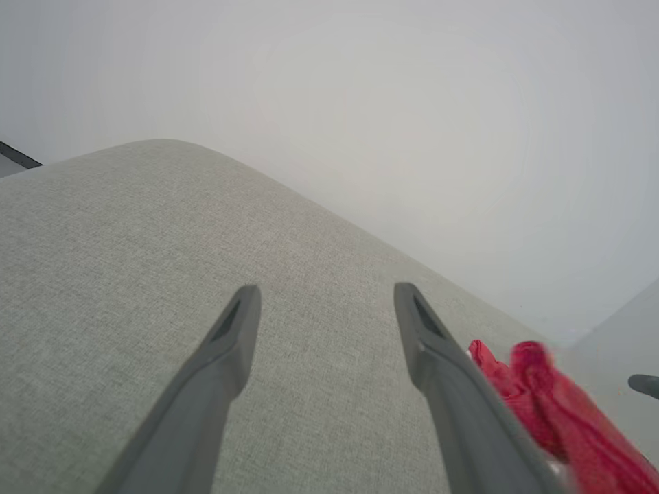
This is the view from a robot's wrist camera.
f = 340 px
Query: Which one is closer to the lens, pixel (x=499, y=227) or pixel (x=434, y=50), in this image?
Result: Pixel (x=434, y=50).
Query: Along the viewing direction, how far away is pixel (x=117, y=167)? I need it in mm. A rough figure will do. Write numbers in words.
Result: Three hundred thirty-two millimetres.
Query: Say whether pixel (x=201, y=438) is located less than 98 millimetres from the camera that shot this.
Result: Yes.
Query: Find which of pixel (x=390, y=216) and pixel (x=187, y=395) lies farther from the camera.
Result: Pixel (x=390, y=216).
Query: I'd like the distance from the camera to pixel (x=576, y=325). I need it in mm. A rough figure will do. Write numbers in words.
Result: Seven hundred three millimetres.
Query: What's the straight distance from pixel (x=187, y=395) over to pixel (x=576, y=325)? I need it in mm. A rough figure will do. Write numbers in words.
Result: Eight hundred fifty-four millimetres.
